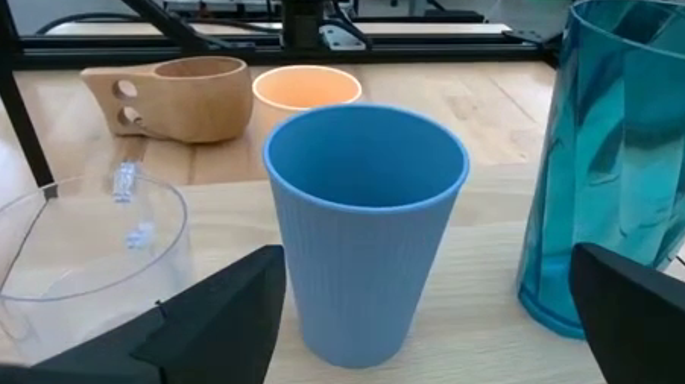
### Depth reading at the tan mug at [179, 100]?
1: 44.0 centimeters 2: 24.3 centimeters 3: 13.4 centimeters
1

### Tell me how much farther the gripper must advance to line up with the blue cup at [365, 161].
1: 6.7 centimeters 2: 13.3 centimeters
2

### the teal tumbler at [678, 81] less than 5 centimeters from the end effector fingertips
1: No 2: Yes
1

### Is the closest approach of the TCP's axis to the blue cup at [365, 161] within 1 centimeter?
1: No 2: Yes
1

### Which direction, left or right, aligns the end effector with the tan mug at [179, 100]?
1: left 2: right
1

